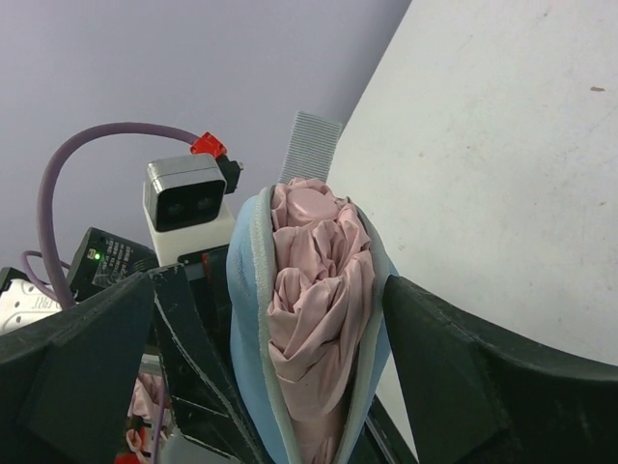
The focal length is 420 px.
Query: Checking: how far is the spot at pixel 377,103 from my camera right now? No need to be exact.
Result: approx. 0.66 m
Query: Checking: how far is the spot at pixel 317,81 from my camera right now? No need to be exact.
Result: approx. 0.72 m
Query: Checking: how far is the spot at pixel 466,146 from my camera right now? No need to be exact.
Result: approx. 0.46 m
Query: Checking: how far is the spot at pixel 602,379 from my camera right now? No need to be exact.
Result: approx. 0.06 m
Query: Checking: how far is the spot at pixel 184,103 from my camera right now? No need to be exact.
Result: approx. 0.66 m
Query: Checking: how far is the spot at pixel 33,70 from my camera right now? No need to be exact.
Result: approx. 0.57 m
